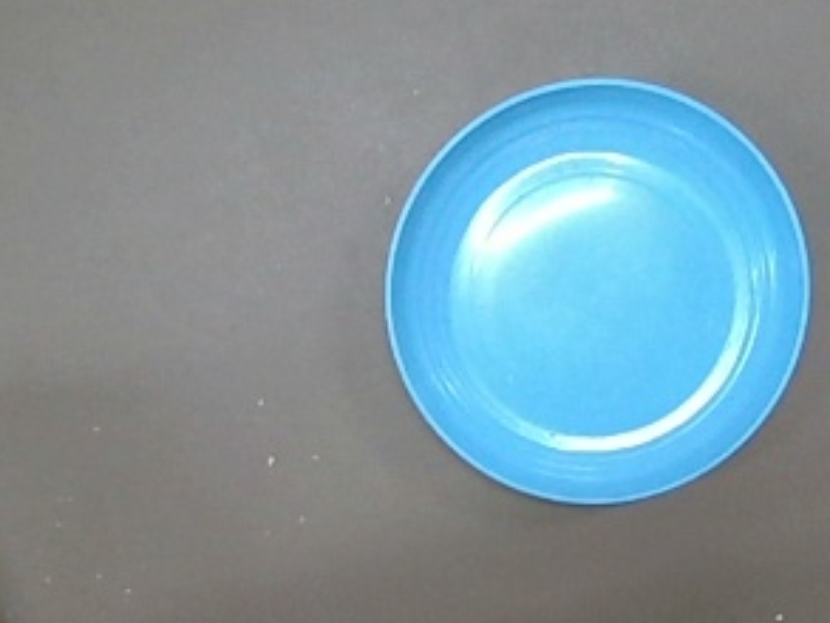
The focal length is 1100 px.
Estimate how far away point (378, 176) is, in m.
0.539
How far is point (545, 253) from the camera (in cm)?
53.2
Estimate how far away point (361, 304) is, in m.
0.548
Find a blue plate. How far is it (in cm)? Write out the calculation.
Pixel: (599, 267)
Edge pixels: (448, 442), (748, 142)
Apparent size = √((748 - 448)² + (442 - 142)²) = 424 px
True size ≈ 19.9 cm
Distance = focal length · true size / apparent size = 1100 · 19.9 / 424 = 51.6 cm
